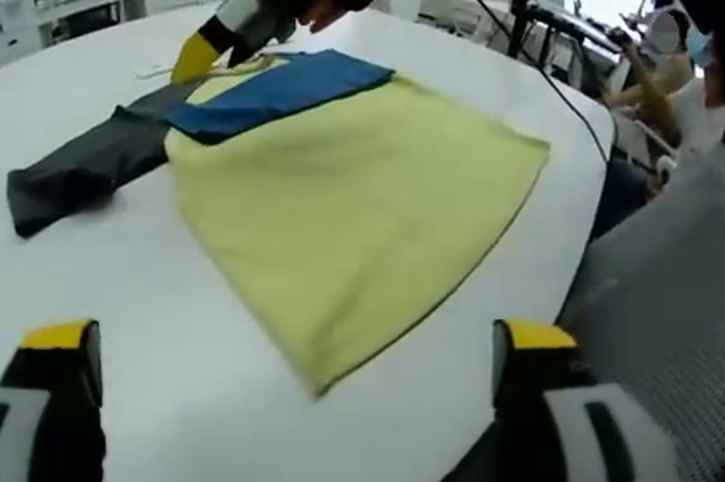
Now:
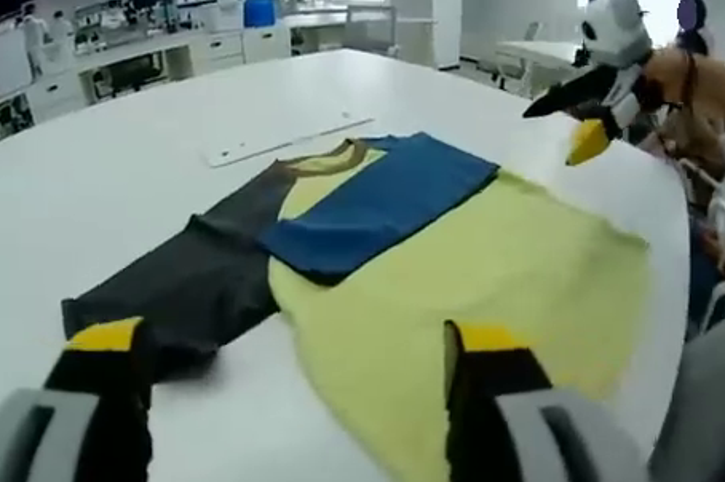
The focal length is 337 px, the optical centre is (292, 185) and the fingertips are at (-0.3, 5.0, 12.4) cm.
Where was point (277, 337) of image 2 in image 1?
[163, 178]
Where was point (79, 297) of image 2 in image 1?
[25, 169]
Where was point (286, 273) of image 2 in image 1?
[179, 137]
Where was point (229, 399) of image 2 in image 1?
[118, 220]
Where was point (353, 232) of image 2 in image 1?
[241, 110]
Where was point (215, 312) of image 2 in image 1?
[120, 159]
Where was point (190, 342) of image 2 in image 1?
[97, 170]
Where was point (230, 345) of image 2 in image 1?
[128, 185]
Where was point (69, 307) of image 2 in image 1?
[15, 177]
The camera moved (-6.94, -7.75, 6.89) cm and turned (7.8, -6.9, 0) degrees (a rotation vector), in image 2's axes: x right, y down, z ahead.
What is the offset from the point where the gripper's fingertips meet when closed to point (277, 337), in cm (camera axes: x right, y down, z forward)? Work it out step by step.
Same point in image 1: (163, 178)
Lens distortion: too large to triangulate
Depth ~ 22.9 cm
Right of the camera ~ -1.2 cm
Down from the camera ~ 11.2 cm
Offset = (right, down, depth) - fingertips = (-1.2, 11.2, 22.9) - (-0.3, 5.0, 12.4) = (-0.9, 6.2, 10.5) cm
Between the fingers? no
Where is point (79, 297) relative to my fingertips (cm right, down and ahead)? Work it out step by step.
Same point in image 1: (25, 169)
Lens distortion: too large to triangulate
Depth ~ 24.8 cm
Right of the camera ~ -19.4 cm
Down from the camera ~ 10.2 cm
Offset = (right, down, depth) - fingertips = (-19.4, 10.2, 24.8) - (-0.3, 5.0, 12.4) = (-19.1, 5.2, 12.4) cm
Between the fingers? no
